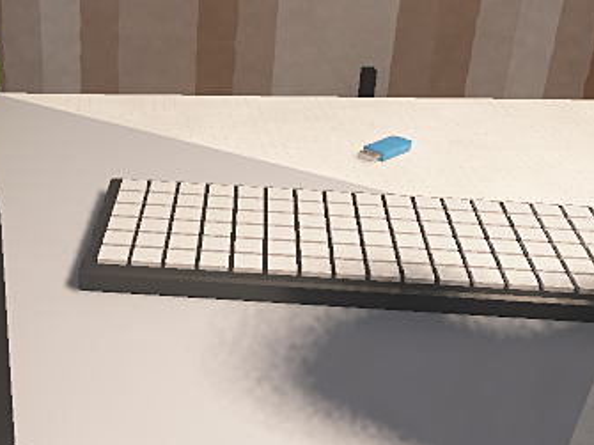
**Question:** How much extra distance from the camera does the plug at column 385, row 149 have compared with the spot at column 486, row 234?
**Answer:** 136 mm

**Question:** Measure how far the plug at column 385, row 149 and the keyboard at column 398, row 254 are from each other.
**Answer:** 182 mm

**Question:** Roughly how far is the spot at column 245, row 305 from the spot at column 406, row 148 in the actual scene?
**Answer:** 269 mm

**Question:** How far into the scene is the spot at column 31, row 442, counting from the camera?
**Answer:** 425 mm

**Question:** Can you estimate how far the spot at column 31, row 442 is from the spot at column 486, row 234?
**Answer:** 313 mm

**Question:** i need the depth for the spot at column 224, row 259
**Answer:** 556 mm

**Question:** Is the keyboard at column 398, row 254 out past 300 mm from the camera?
**Answer:** yes

